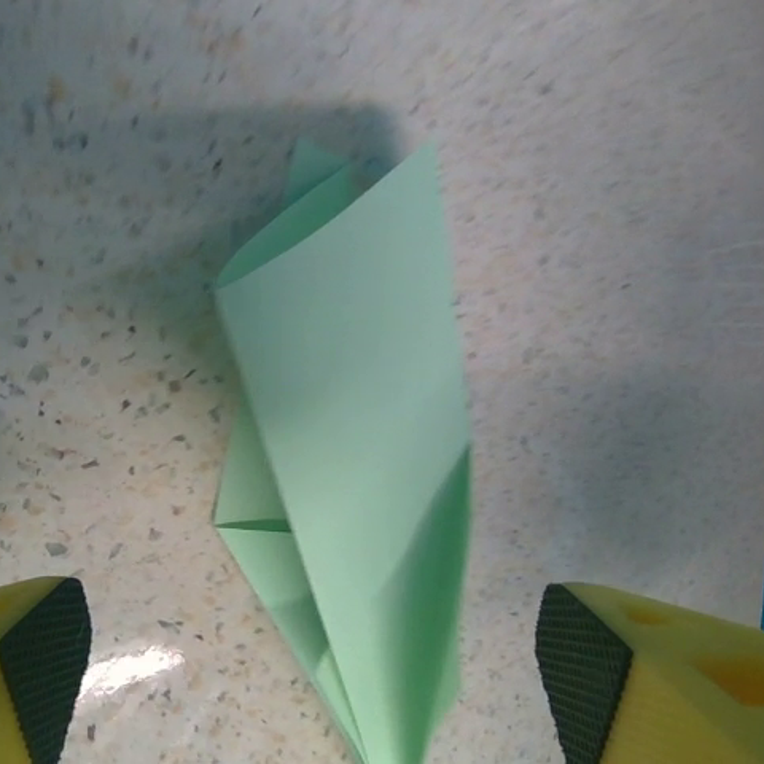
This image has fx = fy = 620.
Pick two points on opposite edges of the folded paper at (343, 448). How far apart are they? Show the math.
Physical size ≈ 15.1 cm
Opposite edges: (343, 159), (343, 731)
Size in the image = 731 - 159 = 572 px
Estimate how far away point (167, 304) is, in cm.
13.4
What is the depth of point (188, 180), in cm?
13.4
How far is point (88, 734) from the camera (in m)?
0.130
